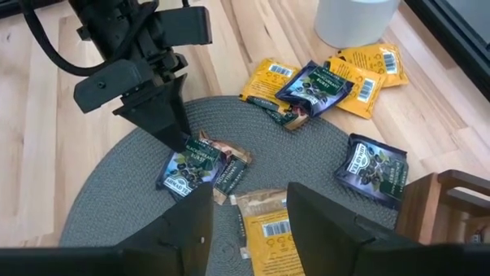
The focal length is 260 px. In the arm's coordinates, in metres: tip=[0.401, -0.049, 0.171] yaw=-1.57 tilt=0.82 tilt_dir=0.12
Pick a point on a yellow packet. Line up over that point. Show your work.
Yellow packet: at (275, 240)
Going straight down, the gripper lands at: (260, 241)
Offset right in the image ≈ 0.013 m
Offset up in the image ≈ 0.000 m
Image right, in the arm's axes = (cos(yaw), sin(yaw)) = (cos(-1.57), sin(-1.57)) = (0.001, -1.000)
Image up, in the arm's axes = (-sin(yaw), cos(yaw)) = (1.000, 0.001)
Move = offset right · image right + offset up · image up = 0.013 · (0.001, -1.000) + 0.000 · (1.000, 0.001) = (0.000, -0.013) m
Goal = tip + move = (0.401, -0.049) + (0.000, -0.013) = (0.401, -0.062) m
Distance to move = √(0.000² + (-0.013)²) = 0.013 m
Lined up to begin with (within 0.02 m)? 0.013 < 0.02, so yes
